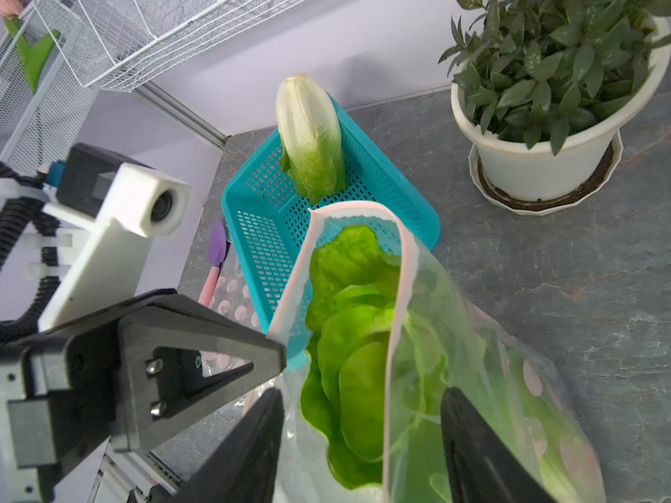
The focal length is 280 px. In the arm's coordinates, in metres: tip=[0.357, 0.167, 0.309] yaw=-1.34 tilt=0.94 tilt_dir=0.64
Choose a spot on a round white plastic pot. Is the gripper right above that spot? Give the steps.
Round white plastic pot: pixel (539, 162)
Going straight down, the gripper lands at: (478, 378)
Offset right in the picture ≈ 0.093 m
Offset up in the picture ≈ 0.180 m
Picture right, in the arm's axes = (cos(yaw), sin(yaw)) = (cos(-1.34), sin(-1.34)) = (0.229, -0.973)
Picture up, in the arm's axes = (-sin(yaw), cos(yaw)) = (0.973, 0.229)
Move = offset right * picture right + offset up * picture up = 0.093 * (0.229, -0.973) + 0.180 * (0.973, 0.229) = (0.196, -0.049) m
Target = tip + move = (0.357, 0.167) + (0.196, -0.049) = (0.553, 0.118) m
Distance to move = sqrt(0.196^2 + (-0.049)^2) = 0.202 m
Lined up (within 0.02 m)? 0.202 >= 0.02, so no
